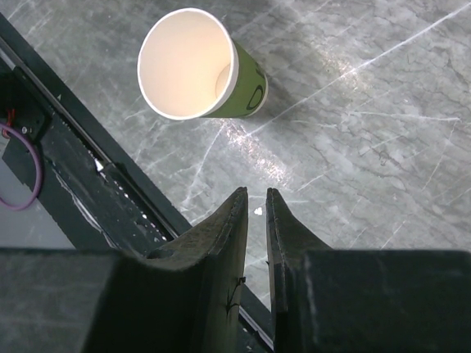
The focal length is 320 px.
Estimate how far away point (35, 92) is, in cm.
47.4
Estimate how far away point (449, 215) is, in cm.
28.0
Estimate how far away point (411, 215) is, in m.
0.291
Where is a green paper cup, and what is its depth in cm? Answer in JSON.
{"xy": [197, 74], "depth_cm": 31.1}
